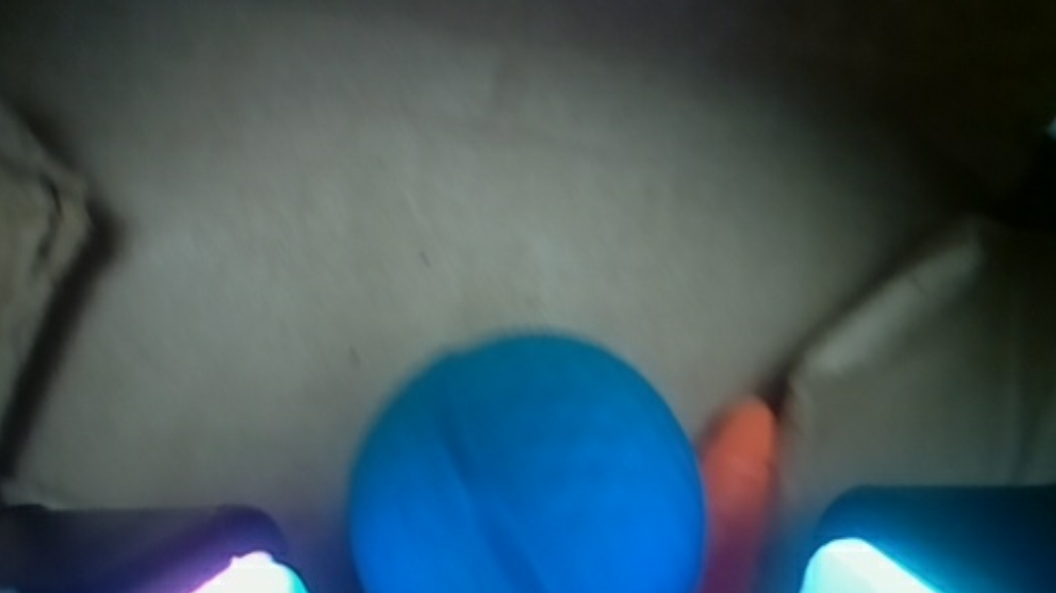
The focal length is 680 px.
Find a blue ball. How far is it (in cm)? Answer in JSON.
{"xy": [528, 501], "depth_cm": 6.2}
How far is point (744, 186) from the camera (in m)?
0.103
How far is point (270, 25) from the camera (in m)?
0.089
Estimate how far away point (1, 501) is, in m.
0.080
